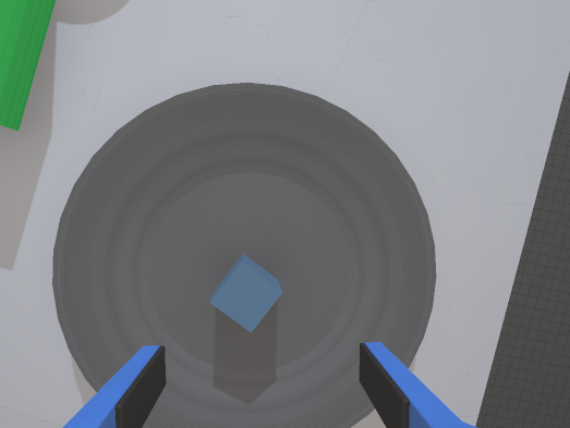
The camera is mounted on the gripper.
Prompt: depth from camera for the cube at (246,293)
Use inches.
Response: 6.6 inches.

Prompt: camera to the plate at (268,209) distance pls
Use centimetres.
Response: 20.1 centimetres.

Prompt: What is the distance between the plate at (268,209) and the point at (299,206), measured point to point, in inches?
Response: 0.9 inches.

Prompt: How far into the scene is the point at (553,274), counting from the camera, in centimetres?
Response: 97.9 centimetres.

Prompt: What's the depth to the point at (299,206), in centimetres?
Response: 20.4 centimetres.

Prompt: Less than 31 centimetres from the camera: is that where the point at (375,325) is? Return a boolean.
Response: True

